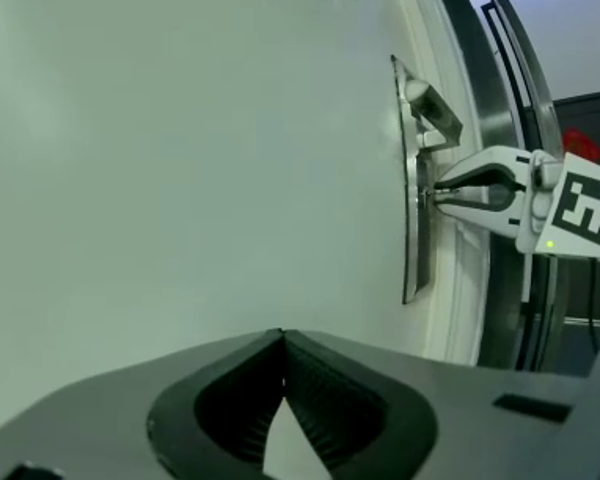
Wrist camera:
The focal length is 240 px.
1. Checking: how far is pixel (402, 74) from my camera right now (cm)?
approx. 27.9cm
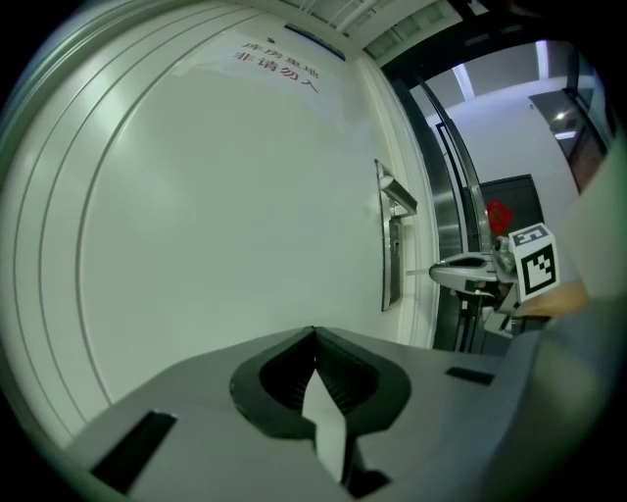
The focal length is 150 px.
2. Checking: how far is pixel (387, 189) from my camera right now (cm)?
approx. 19.6cm
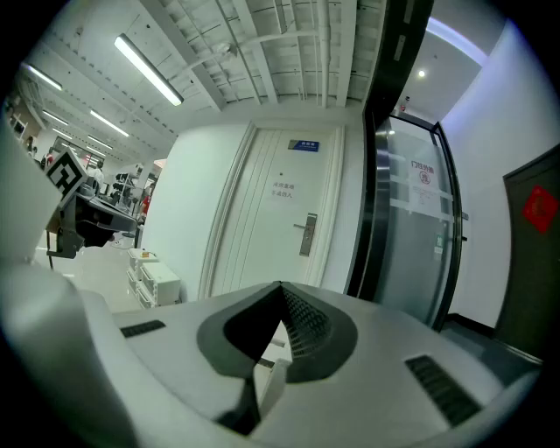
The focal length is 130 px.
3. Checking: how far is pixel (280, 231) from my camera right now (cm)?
approx. 109.1cm
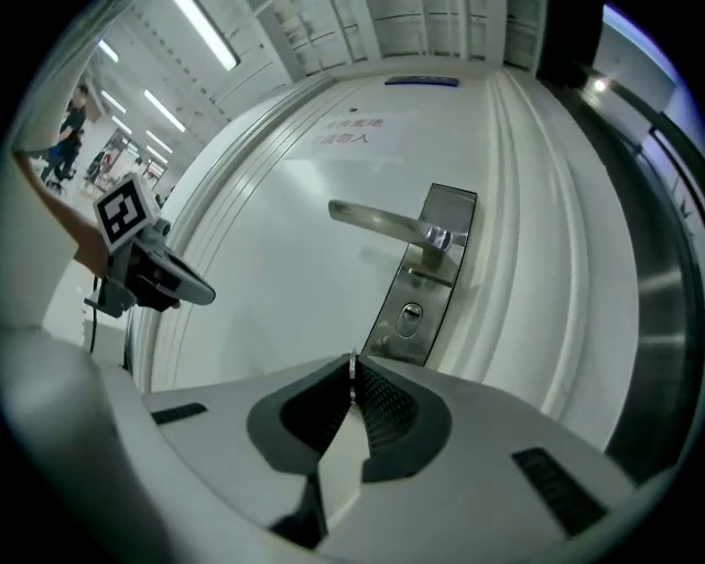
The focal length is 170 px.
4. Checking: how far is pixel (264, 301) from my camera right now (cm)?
approx. 26.0cm
